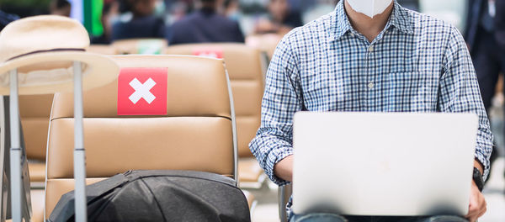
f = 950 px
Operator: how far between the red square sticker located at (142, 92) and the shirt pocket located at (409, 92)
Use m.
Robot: 0.676 m
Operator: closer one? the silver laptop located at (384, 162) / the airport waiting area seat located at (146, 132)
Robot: the silver laptop
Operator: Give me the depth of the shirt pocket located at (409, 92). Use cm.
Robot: 225.0 cm
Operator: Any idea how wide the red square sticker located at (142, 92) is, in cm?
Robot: 13.2 cm
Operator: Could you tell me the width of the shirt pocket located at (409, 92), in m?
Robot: 0.109 m
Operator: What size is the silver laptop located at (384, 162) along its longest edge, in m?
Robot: 0.347 m
